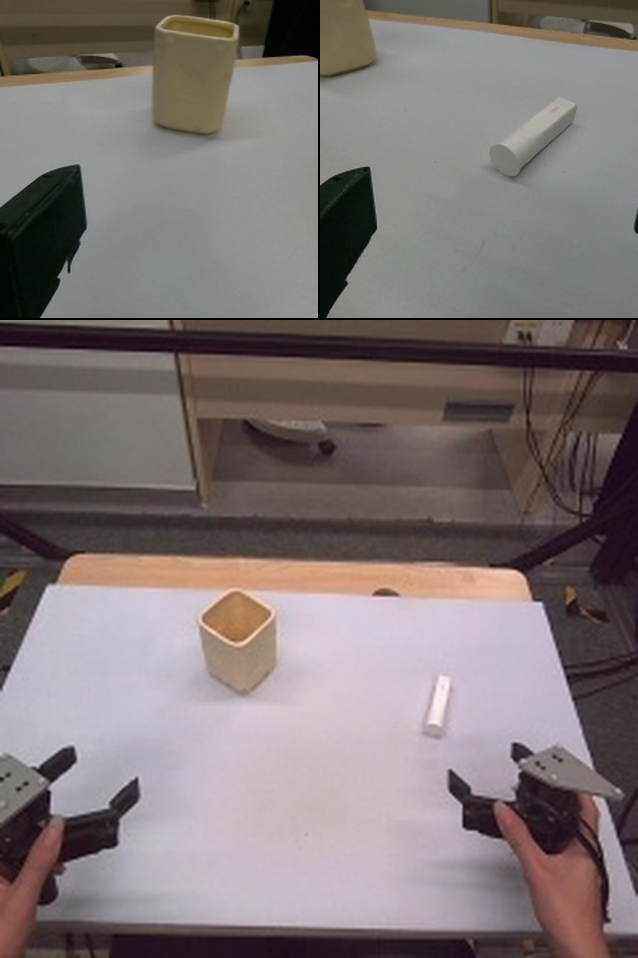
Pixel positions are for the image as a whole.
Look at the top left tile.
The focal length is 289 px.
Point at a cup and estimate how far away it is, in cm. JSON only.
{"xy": [196, 74], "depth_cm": 28.6}
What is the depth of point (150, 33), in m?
1.50
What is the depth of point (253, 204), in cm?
25.3
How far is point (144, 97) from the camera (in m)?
0.41
